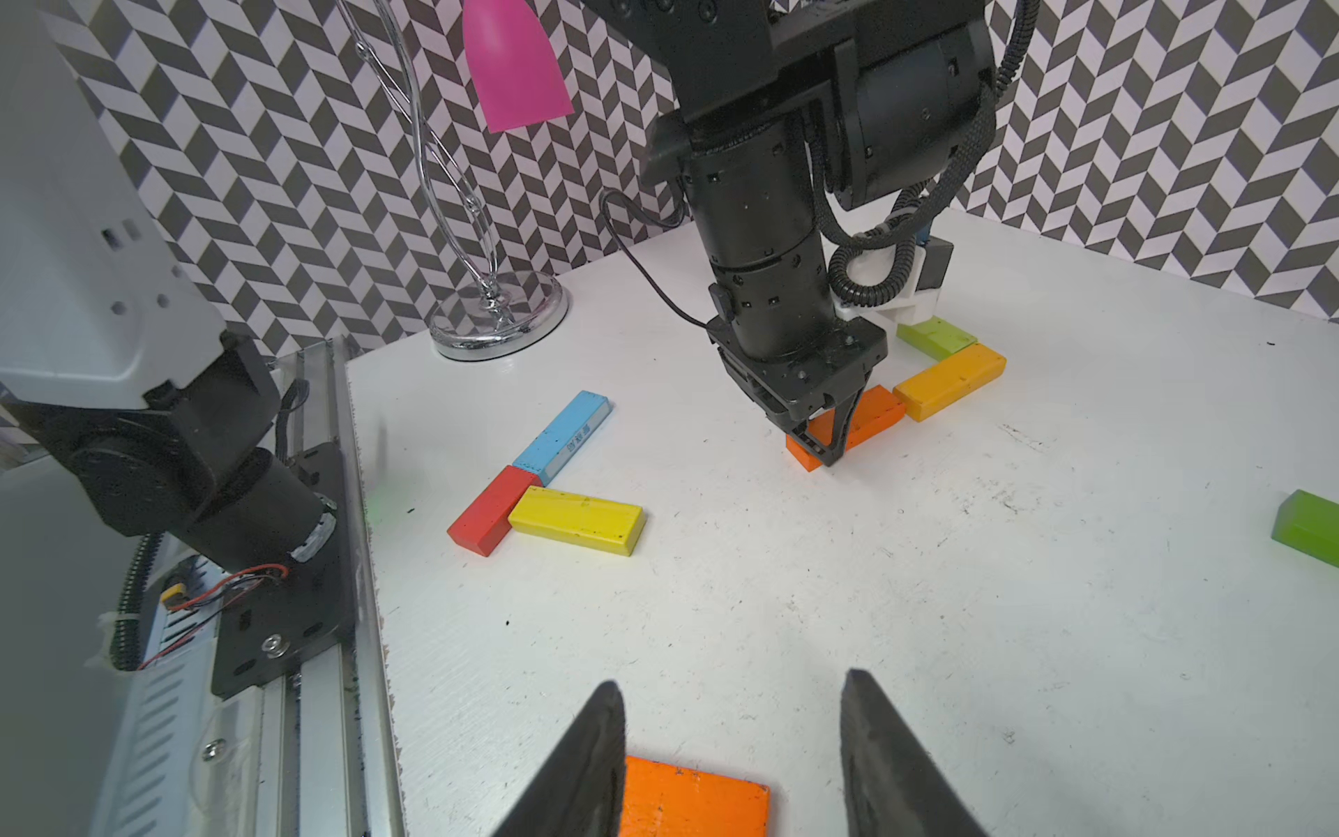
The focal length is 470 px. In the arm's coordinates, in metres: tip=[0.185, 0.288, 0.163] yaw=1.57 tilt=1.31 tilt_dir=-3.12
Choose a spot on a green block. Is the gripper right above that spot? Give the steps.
Green block: at (935, 337)
Where the gripper would land: below the picture
Gap right in the picture ≈ 0.185 m
Gap up in the picture ≈ 0.310 m
Picture right, in the arm's axes = (cos(yaw), sin(yaw)) = (cos(1.57), sin(1.57)) = (0.001, 1.000)
Picture up, in the arm's axes = (-sin(yaw), cos(yaw)) = (-1.000, 0.001)
Move = gap right × picture right + gap up × picture up = 0.185 × (0.001, 1.000) + 0.310 × (-1.000, 0.001) = (-0.310, 0.185) m
New position = tip + move = (0.185, 0.288) + (-0.310, 0.185) = (-0.125, 0.473) m
Distance to move = √((-0.310)² + 0.185²) = 0.361 m
Lined up (within 0.02 m)? 0.361 ≥ 0.02, so no
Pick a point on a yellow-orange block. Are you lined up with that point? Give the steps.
Yellow-orange block: at (949, 381)
Where the gripper would land: below the picture
Gap right in the picture ≈ 0.173 m
Gap up in the picture ≈ 0.251 m
Picture right, in the arm's axes = (cos(yaw), sin(yaw)) = (cos(1.57), sin(1.57)) = (0.001, 1.000)
Picture up, in the arm's axes = (-sin(yaw), cos(yaw)) = (-1.000, 0.001)
Move = gap right × picture right + gap up × picture up = 0.173 × (0.001, 1.000) + 0.251 × (-1.000, 0.001) = (-0.251, 0.173) m
New position = tip + move = (0.185, 0.288) + (-0.251, 0.173) = (-0.066, 0.461) m
Distance to move = √((-0.251)² + 0.173²) = 0.305 m
Lined up (within 0.02 m)? 0.305 ≥ 0.02, so no
